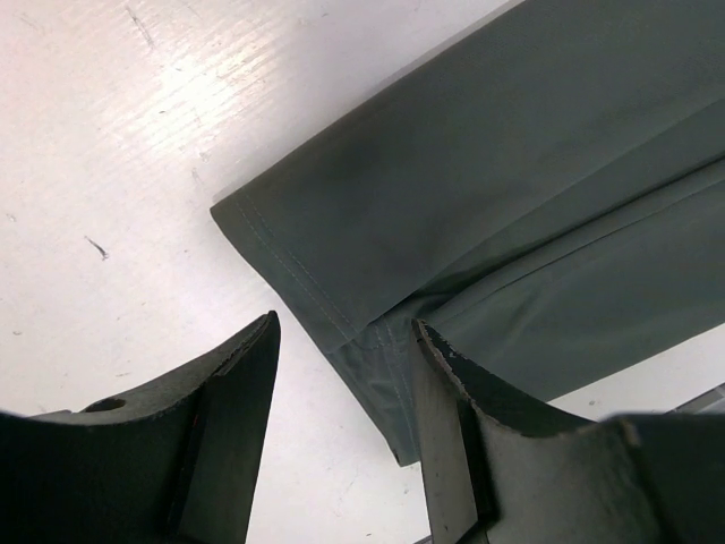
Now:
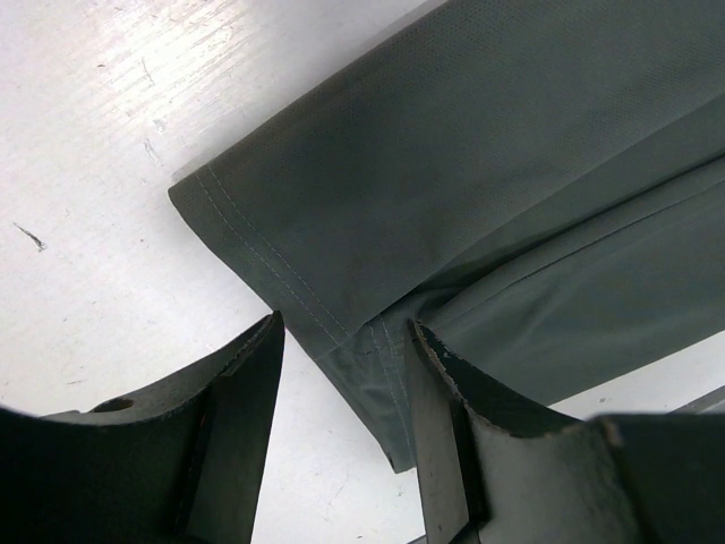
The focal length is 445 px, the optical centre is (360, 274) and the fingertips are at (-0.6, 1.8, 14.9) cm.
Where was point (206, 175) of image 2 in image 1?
[241, 196]
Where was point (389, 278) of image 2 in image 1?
[391, 283]
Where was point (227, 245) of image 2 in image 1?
[256, 254]
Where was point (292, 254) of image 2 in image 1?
[310, 261]
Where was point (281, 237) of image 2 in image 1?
[301, 247]
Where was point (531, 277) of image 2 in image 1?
[515, 283]
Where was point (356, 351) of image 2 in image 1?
[363, 348]
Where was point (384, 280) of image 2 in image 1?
[387, 285]
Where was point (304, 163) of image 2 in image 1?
[319, 186]
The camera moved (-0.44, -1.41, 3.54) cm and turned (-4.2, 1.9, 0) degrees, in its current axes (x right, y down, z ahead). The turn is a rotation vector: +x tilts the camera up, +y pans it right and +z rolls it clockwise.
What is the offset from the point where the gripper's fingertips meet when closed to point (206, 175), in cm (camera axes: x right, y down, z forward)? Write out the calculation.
In image 1: (241, 196)
Lens distortion: small
With the camera's turn undone = (241, 196) rotated by (4.2, -1.9, 0) degrees = (223, 161)
Disparity in x = 223 - 206 = 17 px
Pixels from centre = 223 - 360 = -137 px
Depth = (focal length * move right - pixels from centre * move ahead) / disparity = (445 * (-0.44) - (-137) * 3.54) / 17 = (-195.8 - (-484.98)) / 17 = 289.18 / 17 = 17.0 cm
Right of the camera = (x - centre x) * depth / focal length = (206 - 360) * 17.0 / 445 = -5.9 cm
Down from the camera = (y - centre y) * depth / focal length = (175 - 274) * 17.0 / 445 = -3.8 cm
Offset = (right, down, depth) - fingertips = (-5.9, -3.8, 17.0) - (-0.6, 1.8, 14.9) = (-5.3, -5.6, 2.1) cm
Between the fingers? no
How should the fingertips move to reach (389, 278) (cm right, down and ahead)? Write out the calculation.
In image 1: (391, 283)
Lens distortion: small
With the camera's turn undone = (391, 283) rotated by (4.2, -1.9, 0) degrees = (376, 250)
Disparity in y = 250 - 278 = -28 px
Pixels from centre = 250 - 274 = -24 px
Depth = (focal length * move down - pixels from centre * move ahead) / disparity = (445 * (-1.41) - (-24) * 3.54) / (-28) = (-627.45 - (-84.96)) / (-28) = -542.49 / (-28) = 19.4 cm
Right of the camera = (x - centre x) * depth / focal length = (389 - 360) * 19.4 / 445 = 1.3 cm
Down from the camera = (y - centre y) * depth / focal length = (278 - 274) * 19.4 / 445 = 0.2 cm
Offset = (right, down, depth) - fingertips = (1.3, 0.2, 19.4) - (-0.6, 1.8, 14.9) = (1.9, -1.6, 4.5) cm
Between the fingers? no
